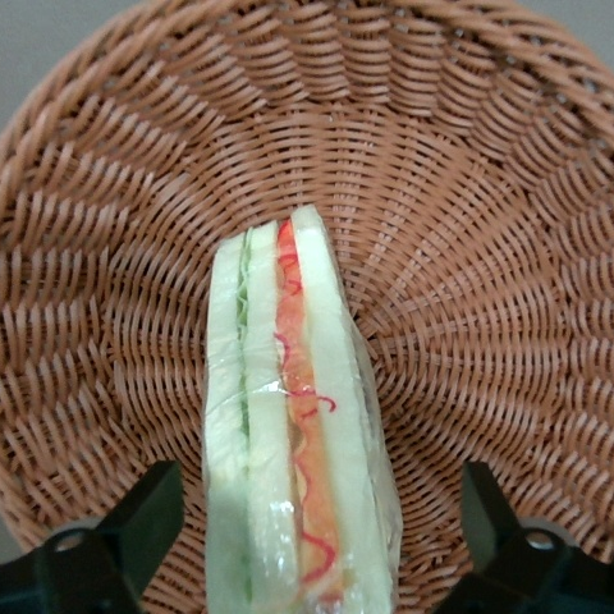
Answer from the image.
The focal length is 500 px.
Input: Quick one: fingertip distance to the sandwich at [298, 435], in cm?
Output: approx. 2.4 cm
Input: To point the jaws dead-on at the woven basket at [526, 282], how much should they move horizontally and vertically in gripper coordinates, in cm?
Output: 8.7 cm right; 5.6 cm up
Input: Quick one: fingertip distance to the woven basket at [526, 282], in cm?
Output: approx. 12.5 cm
